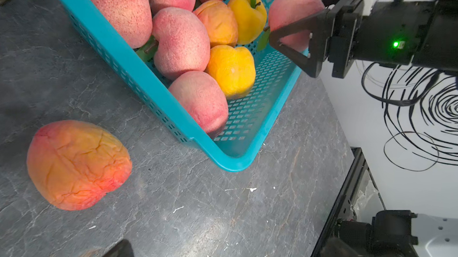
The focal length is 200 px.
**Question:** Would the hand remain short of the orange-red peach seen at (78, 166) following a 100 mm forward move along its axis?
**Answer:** no

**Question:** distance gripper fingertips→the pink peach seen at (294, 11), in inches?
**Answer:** 10.0 in

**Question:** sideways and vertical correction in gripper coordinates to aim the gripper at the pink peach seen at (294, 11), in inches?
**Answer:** 3.2 in right, 4.0 in up

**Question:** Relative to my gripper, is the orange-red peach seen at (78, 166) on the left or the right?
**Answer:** left

